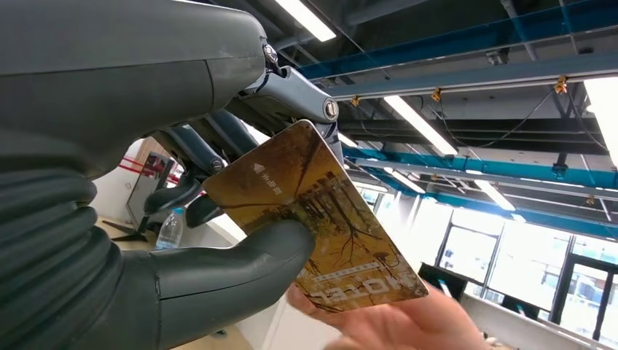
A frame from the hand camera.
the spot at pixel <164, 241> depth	88.1 cm
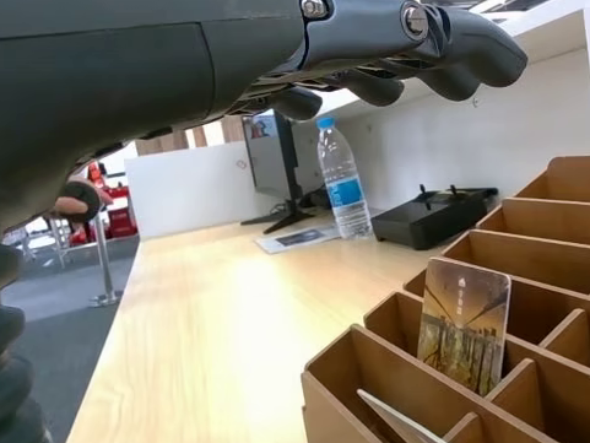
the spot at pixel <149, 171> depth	139.7 cm
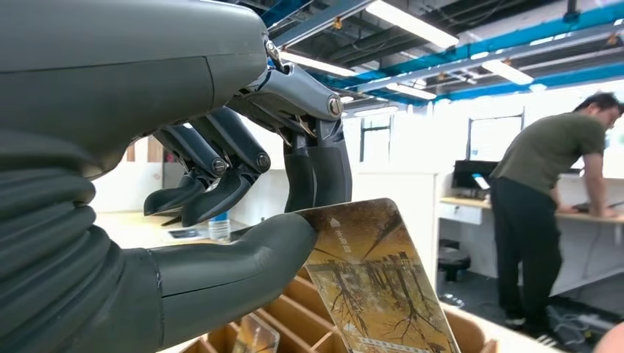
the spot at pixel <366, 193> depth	47.2 cm
